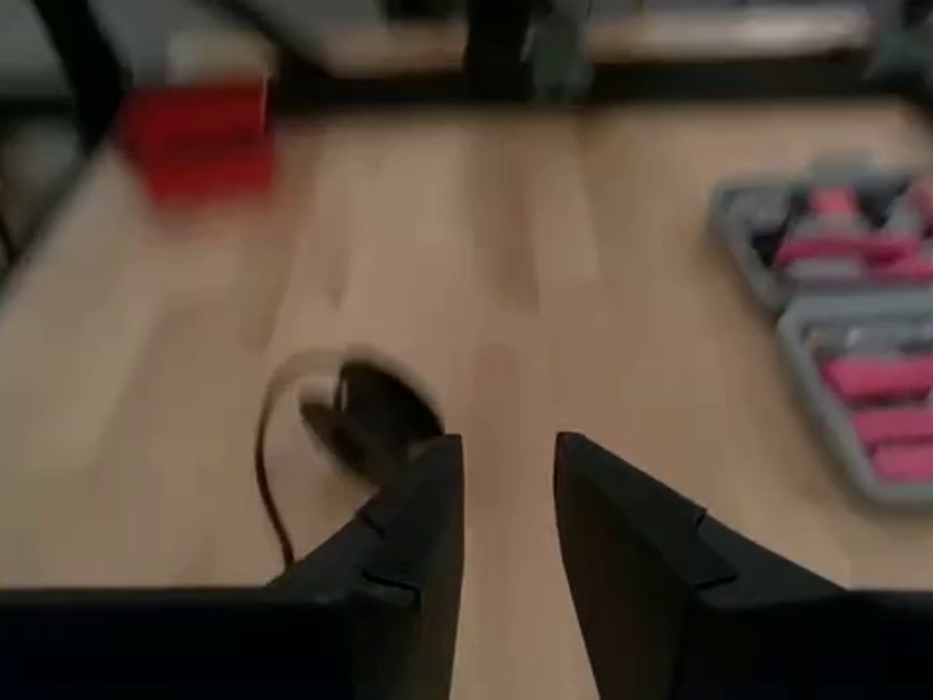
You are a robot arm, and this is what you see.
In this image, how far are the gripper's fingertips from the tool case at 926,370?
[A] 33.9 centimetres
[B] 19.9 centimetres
A
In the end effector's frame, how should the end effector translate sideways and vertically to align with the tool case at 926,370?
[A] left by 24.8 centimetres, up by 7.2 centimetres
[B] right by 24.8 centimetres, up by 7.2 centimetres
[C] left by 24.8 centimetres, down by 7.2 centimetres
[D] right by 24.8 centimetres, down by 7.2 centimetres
D
